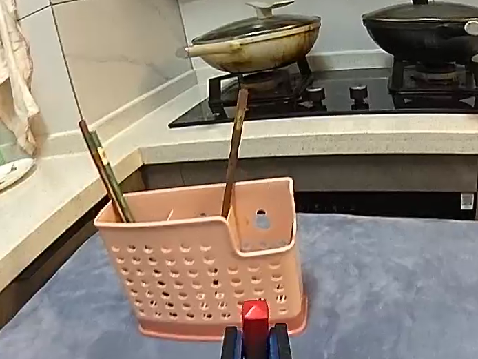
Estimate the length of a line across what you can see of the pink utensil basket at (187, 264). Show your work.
Actual span ~ 15.9 cm
Opposite edges: (193, 186), (208, 339)
Span in pixels = sqrt((208 - 193)**2 + (339 - 186)**2) = 154 px
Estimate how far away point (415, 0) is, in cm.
78.4
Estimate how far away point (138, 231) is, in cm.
37.6
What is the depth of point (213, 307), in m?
0.416
